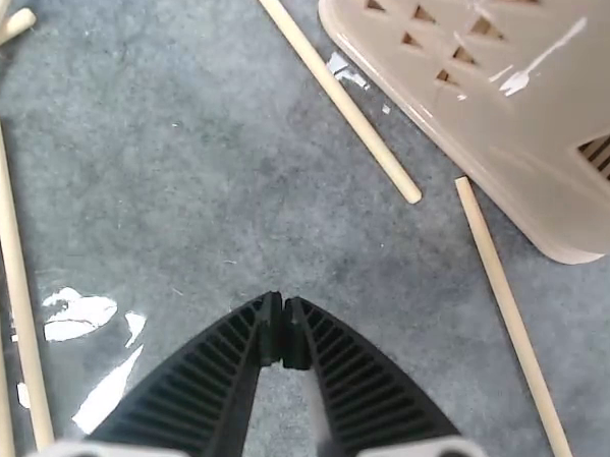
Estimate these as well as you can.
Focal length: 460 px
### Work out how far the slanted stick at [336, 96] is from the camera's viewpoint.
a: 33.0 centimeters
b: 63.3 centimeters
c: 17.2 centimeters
c

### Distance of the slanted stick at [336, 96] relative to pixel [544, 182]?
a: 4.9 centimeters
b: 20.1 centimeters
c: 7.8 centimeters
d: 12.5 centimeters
c

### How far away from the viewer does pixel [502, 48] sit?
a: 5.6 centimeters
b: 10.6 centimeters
b

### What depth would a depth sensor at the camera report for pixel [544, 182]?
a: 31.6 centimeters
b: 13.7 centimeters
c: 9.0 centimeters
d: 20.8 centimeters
b

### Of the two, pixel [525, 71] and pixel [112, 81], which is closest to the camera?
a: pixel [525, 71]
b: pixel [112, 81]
a

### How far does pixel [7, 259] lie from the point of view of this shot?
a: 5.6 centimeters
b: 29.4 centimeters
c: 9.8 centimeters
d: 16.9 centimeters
d

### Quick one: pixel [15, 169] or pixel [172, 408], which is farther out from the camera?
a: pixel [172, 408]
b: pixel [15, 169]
b

